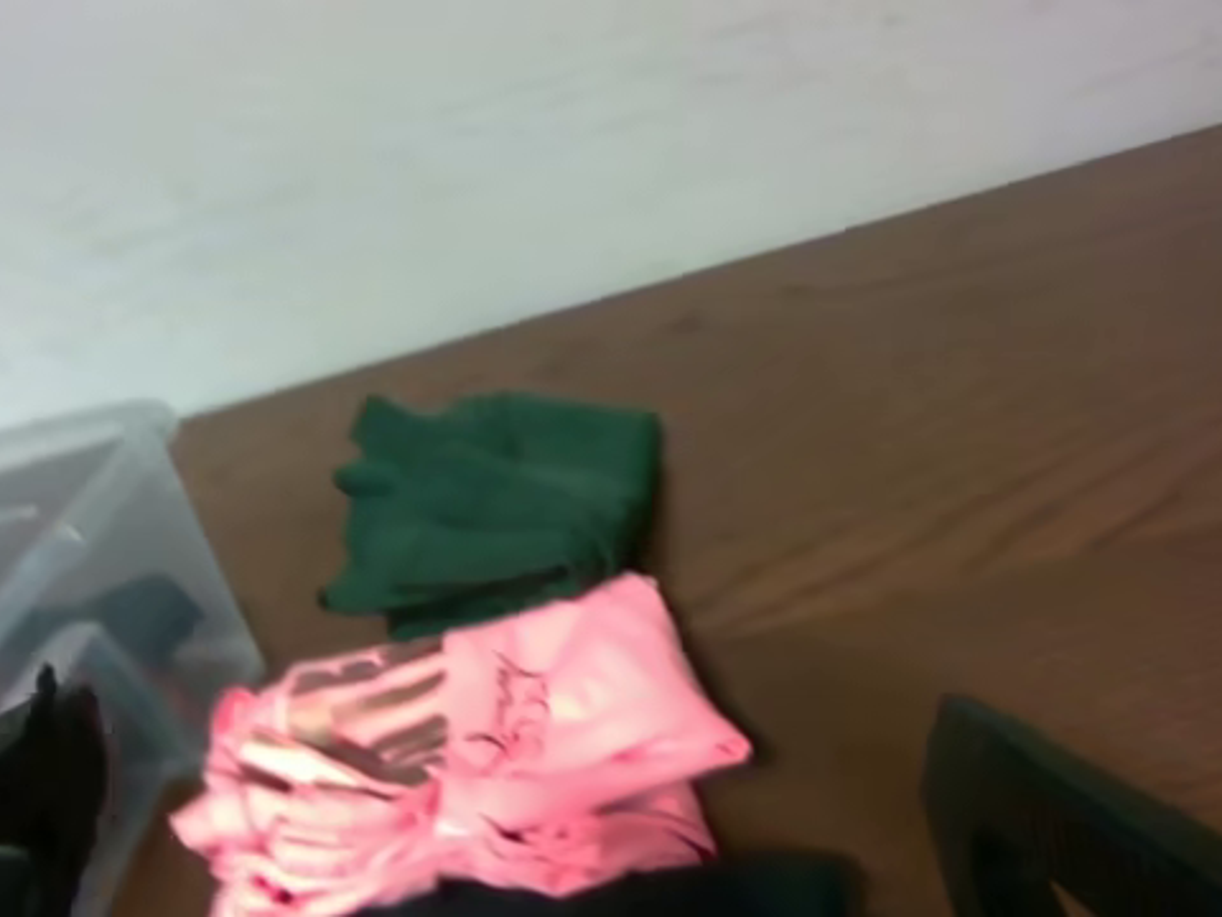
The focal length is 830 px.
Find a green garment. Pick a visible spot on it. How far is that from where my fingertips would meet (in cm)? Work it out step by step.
Where the fingertips would meet: at (510, 758), depth ≈ 9.5 cm
Green garment: at (500, 487), depth ≈ 35.8 cm
Ahead = object depth − fingertip depth = 35.8 − 9.5 = 26.3 cm
Right of the fingertips ≈ -0.5 cm
Down from the fingertips ≈ -2.1 cm
Straight-line distance = √(ahead² + right² + down²) = √(26.3² + (-0.5)² + (-2.1)²) = 26.4 cm
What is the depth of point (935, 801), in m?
0.094
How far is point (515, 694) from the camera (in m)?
0.285
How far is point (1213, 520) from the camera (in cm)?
29.6
